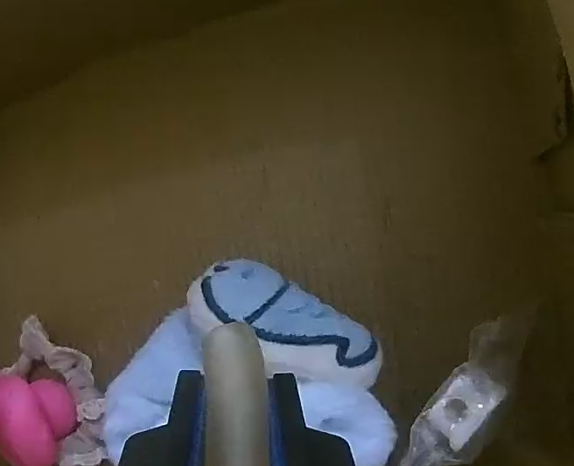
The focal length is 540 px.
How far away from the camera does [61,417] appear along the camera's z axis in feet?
0.658

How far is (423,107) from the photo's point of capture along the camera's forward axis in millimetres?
178

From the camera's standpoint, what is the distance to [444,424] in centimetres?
14.0

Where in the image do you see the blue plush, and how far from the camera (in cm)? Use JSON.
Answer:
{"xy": [289, 331], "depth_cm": 15.7}

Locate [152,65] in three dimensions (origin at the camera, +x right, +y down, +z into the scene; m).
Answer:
(-0.055, -0.070, 0.211)

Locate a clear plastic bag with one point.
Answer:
(464, 400)

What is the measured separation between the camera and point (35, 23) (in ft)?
0.537

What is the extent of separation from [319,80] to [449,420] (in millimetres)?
123

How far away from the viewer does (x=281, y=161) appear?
7.67 inches

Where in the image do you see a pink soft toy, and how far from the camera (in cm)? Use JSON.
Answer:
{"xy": [31, 417], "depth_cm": 18.5}

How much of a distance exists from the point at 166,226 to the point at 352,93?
0.089m

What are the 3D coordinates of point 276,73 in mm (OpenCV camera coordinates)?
(-3, -59, 195)

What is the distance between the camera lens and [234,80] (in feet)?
0.658

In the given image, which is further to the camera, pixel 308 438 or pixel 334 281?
pixel 334 281

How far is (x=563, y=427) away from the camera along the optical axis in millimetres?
148

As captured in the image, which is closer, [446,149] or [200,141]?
[446,149]

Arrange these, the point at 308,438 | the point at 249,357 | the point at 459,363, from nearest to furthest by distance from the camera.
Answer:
1. the point at 308,438
2. the point at 249,357
3. the point at 459,363

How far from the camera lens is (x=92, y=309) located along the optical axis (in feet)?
0.727

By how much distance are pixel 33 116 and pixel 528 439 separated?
0.248m

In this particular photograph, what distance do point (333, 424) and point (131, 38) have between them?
0.527 ft

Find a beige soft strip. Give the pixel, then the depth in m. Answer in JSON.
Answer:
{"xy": [236, 417], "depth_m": 0.109}
